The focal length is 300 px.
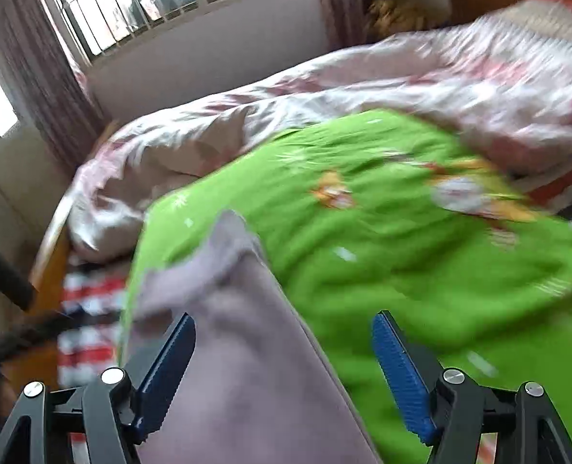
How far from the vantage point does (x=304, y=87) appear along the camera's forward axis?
785 millimetres

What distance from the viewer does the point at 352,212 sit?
0.268 metres

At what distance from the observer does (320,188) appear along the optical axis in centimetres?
30.4

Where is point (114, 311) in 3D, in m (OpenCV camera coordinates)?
(-0.338, 0.155, 0.500)

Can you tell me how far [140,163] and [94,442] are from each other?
2.169 feet

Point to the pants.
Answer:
(254, 405)

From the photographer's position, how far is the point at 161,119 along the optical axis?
775mm

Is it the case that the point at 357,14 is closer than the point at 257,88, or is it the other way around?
the point at 257,88

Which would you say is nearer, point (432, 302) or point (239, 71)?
point (432, 302)

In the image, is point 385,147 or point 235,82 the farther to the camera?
point 235,82

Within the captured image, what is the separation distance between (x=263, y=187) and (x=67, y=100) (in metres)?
1.665

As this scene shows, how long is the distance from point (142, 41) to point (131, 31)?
19.6 centimetres

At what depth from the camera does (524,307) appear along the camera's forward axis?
0.557 feet

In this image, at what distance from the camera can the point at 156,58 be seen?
1.424m

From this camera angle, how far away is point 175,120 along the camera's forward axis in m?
0.732

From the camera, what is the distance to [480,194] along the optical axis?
245 millimetres

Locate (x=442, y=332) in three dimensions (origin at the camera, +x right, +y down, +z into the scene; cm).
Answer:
(11.4, 7.2, 18.6)

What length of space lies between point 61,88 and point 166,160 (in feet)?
4.389
